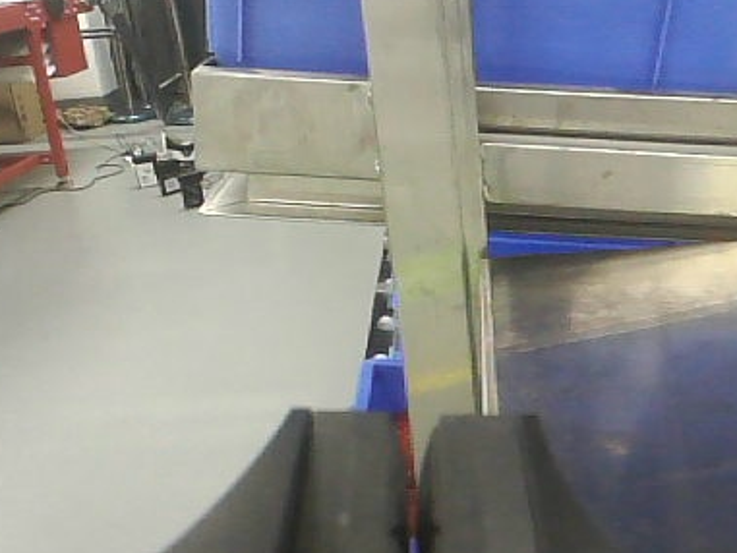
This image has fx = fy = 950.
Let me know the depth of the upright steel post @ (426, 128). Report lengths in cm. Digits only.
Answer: 58.9
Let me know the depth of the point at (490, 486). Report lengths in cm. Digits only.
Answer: 9.5
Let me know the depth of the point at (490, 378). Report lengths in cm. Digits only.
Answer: 47.1
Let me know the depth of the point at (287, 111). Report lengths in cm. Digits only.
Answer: 64.2
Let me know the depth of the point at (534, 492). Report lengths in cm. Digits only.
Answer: 9.5
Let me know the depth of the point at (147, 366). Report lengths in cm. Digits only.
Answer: 223.7
